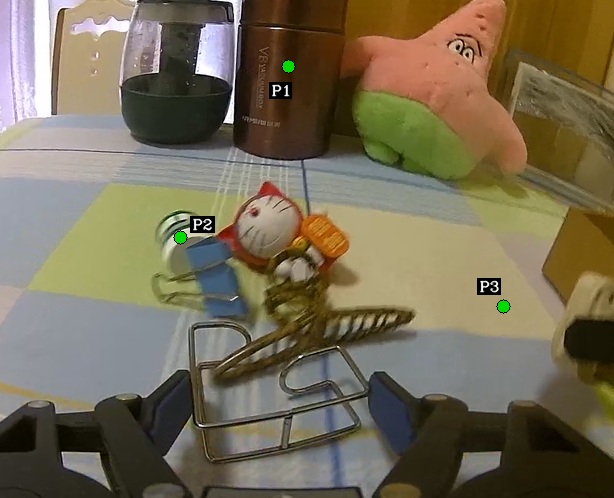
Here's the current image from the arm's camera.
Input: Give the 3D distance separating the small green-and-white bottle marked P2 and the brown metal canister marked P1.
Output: Around 23.6 centimetres.
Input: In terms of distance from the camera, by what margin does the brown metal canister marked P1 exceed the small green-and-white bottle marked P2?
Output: Just about 15.1 centimetres.
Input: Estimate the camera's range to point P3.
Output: About 25.8 centimetres from the camera.
